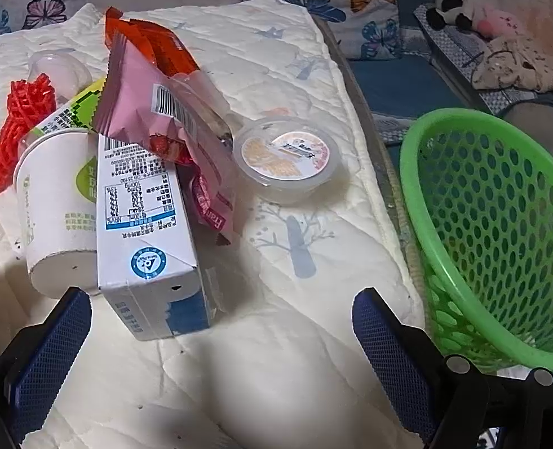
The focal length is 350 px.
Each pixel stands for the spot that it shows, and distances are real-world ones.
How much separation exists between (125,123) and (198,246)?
99 mm

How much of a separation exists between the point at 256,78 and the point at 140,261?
281 millimetres

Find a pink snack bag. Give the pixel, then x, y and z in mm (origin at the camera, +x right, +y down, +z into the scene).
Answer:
(156, 108), at (-52, -51, 141)

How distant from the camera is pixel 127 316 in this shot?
0.143 metres

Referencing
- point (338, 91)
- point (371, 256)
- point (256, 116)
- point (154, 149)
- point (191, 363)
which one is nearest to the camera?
point (154, 149)

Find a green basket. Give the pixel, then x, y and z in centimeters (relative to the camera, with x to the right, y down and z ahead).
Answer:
(500, 232), at (29.5, 1.7, 38.6)

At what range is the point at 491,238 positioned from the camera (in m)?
0.400

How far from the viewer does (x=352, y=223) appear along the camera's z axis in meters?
0.233

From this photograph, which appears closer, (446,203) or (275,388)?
(275,388)

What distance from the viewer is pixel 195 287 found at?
0.142m

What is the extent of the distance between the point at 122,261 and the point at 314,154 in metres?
0.138

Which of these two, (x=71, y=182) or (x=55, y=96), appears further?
(x=55, y=96)

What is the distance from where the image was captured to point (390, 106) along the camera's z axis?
0.908 m

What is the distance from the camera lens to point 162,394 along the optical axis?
0.506ft

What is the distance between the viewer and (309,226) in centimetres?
22.8

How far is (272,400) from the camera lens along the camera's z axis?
15.9 centimetres

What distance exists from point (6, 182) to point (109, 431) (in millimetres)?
219

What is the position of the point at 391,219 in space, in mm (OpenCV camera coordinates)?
(84, -3, 243)

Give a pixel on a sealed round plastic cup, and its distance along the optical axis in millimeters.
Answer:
(289, 159), 218 millimeters

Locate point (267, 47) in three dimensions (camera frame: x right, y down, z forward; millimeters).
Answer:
(-6, -226, 407)
